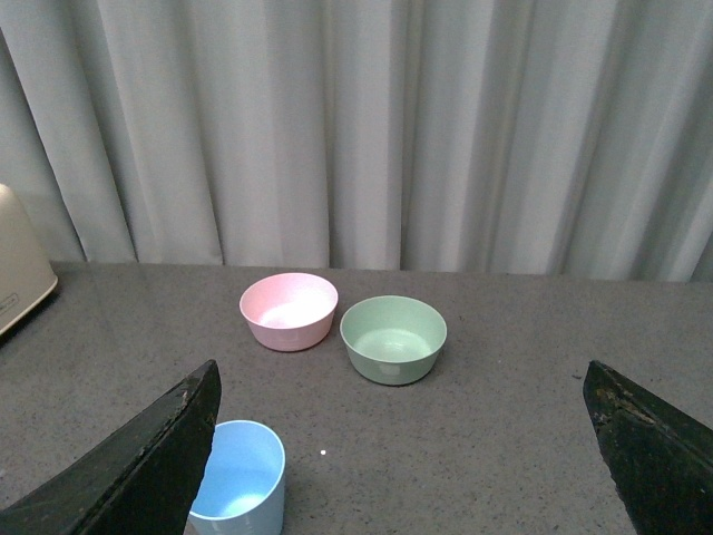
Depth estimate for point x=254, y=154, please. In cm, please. roughly 61 cm
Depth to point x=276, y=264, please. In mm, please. roughly 707 mm
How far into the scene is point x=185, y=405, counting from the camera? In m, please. roughly 0.08 m
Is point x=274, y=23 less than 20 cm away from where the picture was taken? no
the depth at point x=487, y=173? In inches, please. roughly 25 in
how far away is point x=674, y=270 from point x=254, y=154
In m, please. roughly 0.65 m
